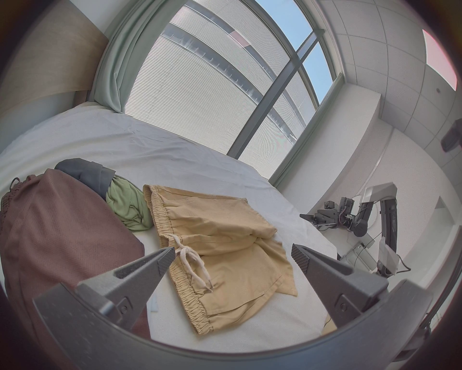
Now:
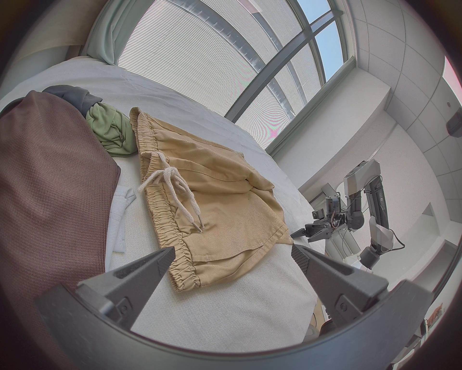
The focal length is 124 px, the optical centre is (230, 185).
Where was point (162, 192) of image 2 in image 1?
[179, 264]
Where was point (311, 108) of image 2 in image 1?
[310, 131]
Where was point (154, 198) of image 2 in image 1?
[174, 271]
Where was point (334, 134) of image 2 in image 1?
[335, 154]
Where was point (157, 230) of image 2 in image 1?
[180, 295]
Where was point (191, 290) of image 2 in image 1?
[207, 334]
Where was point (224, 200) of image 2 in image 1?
[229, 258]
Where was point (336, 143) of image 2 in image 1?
[338, 163]
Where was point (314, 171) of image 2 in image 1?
[320, 195]
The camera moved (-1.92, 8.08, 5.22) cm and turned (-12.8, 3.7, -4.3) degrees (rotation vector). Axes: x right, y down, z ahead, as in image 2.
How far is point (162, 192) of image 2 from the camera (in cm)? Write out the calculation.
Same point in image 1: (179, 264)
Lens distortion: too large to triangulate
Estimated depth ≈ 16.0 cm
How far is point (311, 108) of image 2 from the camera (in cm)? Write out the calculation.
Same point in image 1: (310, 131)
Lens distortion: too large to triangulate
Estimated depth ≈ 158.9 cm
